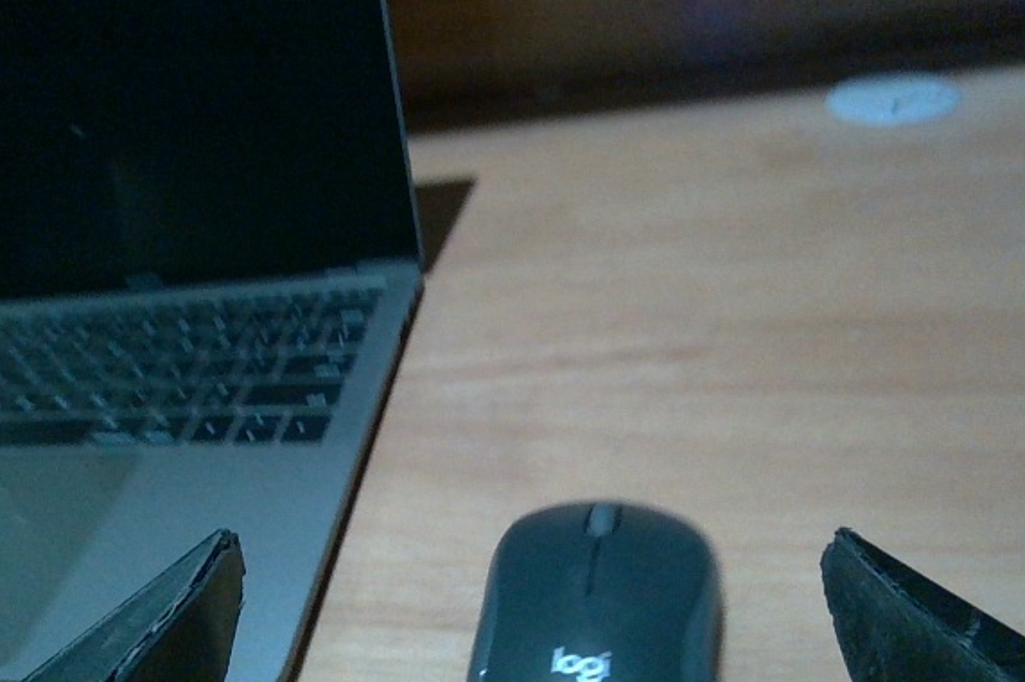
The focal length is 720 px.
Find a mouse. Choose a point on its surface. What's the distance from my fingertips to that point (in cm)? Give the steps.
Where the fingertips would meet: pixel (525, 560), depth ≈ 10.0 cm
Mouse: pixel (589, 664), depth ≈ 15.2 cm
Forward = object depth − fingertip depth = 15.2 − 10.0 = 5.2 cm
Right of the fingertips ≈ 1.8 cm
Down from the fingertips ≈ 3.4 cm
Straight-line distance = √(forward² + right² + down²) = √(5.2² + 1.8² + 3.4²) = 6.5 cm
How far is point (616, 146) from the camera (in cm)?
44.5
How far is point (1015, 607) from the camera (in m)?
0.178
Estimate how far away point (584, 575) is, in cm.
16.7
